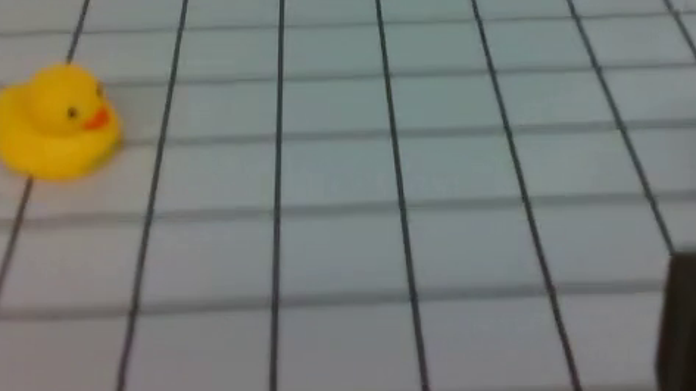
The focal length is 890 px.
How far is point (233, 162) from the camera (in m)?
0.300
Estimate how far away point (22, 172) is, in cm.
29.3
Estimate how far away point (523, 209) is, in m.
0.288
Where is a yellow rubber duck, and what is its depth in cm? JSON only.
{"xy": [55, 122], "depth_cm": 28.1}
